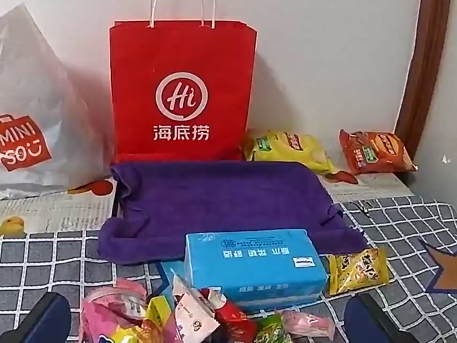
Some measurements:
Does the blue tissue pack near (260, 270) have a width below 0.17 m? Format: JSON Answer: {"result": true}
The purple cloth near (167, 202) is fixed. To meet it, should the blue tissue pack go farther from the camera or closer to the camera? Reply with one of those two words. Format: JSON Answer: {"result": "farther"}
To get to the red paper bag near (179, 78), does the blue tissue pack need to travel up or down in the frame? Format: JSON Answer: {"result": "up"}
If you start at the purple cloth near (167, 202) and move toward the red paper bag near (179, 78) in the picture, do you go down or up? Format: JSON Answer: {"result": "up"}
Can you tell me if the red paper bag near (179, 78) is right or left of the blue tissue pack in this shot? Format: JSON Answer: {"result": "left"}
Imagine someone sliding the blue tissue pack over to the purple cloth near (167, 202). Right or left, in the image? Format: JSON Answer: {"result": "left"}
